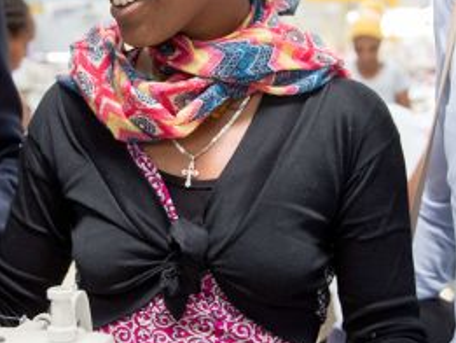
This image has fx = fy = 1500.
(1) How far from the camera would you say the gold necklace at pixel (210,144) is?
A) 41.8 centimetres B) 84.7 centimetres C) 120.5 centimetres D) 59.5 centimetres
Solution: C) 120.5 centimetres
